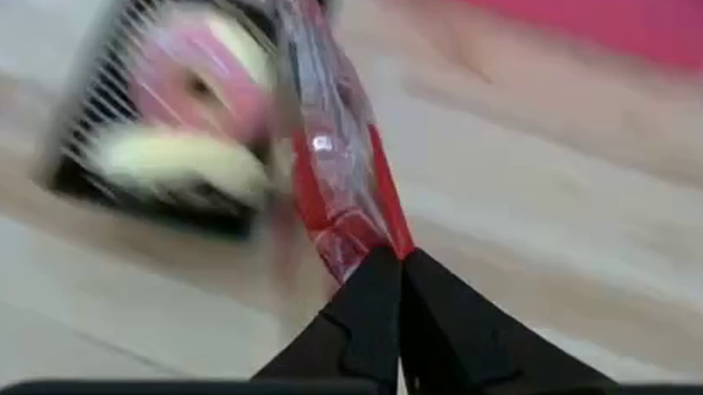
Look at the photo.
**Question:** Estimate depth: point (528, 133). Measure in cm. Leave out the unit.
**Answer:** 34.5

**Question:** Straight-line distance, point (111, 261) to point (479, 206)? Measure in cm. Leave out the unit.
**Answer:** 21.6

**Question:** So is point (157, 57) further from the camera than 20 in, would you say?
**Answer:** No

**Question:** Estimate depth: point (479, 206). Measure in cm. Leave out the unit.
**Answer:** 33.2

